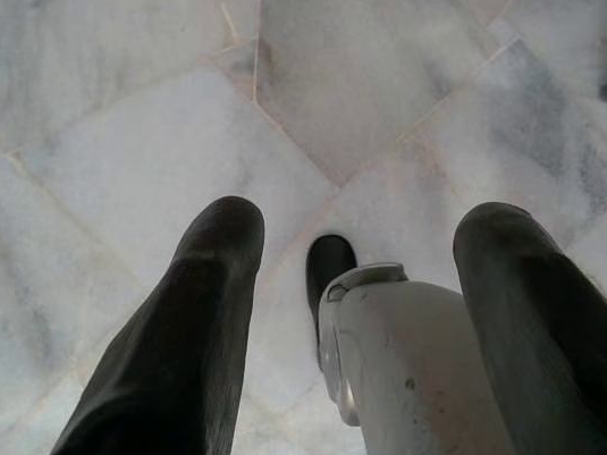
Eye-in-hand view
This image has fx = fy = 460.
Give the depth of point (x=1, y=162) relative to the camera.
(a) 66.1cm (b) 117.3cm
(a) 66.1cm
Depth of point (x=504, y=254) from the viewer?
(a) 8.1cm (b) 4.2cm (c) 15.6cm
(a) 8.1cm
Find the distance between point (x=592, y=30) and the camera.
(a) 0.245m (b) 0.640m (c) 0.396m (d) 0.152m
(b) 0.640m
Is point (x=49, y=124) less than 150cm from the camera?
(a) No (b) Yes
(b) Yes
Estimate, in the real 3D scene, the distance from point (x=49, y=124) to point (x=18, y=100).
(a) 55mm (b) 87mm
(a) 55mm
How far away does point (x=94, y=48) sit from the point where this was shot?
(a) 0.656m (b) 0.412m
(a) 0.656m
